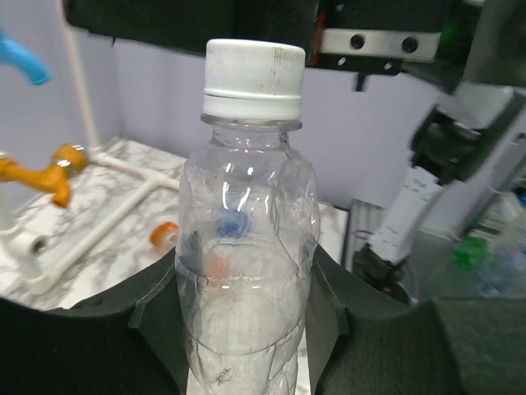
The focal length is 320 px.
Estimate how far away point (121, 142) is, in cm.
96.2
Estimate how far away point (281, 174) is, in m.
0.10
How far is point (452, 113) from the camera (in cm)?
40.8
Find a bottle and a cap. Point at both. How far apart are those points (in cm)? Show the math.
Bottle: pixel (249, 214), depth ≈ 9.3 cm
Cap: pixel (252, 77), depth ≈ 8.6 cm
Gap across the image ≈ 3.7 cm
Depth gap = 9.3 − 8.6 = 0.7 cm
Total distance = √(gap across the image² + depth gap²) = √(3.7² + 0.7²) = 3.8 cm
